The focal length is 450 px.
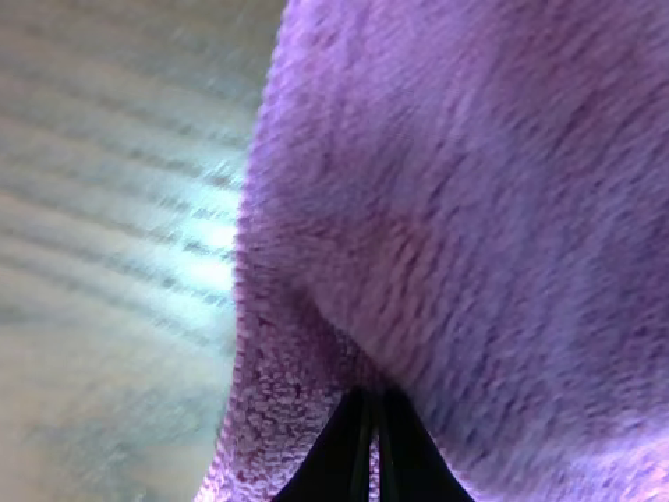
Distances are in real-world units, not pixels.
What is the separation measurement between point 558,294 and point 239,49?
0.232ft

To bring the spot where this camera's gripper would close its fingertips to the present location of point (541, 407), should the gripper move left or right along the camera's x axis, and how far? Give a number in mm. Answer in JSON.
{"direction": "right", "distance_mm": 35}

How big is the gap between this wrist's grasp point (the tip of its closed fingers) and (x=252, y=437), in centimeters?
2.6

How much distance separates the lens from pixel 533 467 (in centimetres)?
9.6

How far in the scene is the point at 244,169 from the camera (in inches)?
3.20

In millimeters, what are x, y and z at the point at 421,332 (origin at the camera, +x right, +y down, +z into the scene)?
(17, 16, 86)

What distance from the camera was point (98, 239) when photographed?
3.51 inches

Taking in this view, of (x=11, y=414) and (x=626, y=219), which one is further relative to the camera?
(x=11, y=414)

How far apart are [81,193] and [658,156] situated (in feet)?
0.334

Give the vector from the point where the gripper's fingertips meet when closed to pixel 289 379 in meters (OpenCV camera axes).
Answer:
(-0.016, -0.008, -0.002)

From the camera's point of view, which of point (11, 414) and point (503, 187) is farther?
point (11, 414)

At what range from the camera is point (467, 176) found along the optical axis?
0.076m

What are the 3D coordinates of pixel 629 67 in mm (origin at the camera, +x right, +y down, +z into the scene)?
(47, -29, 68)

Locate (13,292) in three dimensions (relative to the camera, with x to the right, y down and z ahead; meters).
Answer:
(-0.064, 0.008, 0.095)

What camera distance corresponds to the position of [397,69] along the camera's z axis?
72 millimetres

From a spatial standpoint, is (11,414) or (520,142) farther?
(11,414)

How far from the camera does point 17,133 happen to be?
0.083m

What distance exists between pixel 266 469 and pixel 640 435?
8.1 centimetres

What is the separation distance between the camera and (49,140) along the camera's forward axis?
3.27 inches

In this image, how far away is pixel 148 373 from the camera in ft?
0.326

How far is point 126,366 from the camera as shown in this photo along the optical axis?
0.326 ft

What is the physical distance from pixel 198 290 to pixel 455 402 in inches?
2.22

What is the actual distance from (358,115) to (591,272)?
51 mm

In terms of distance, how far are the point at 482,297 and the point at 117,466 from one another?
0.093 m
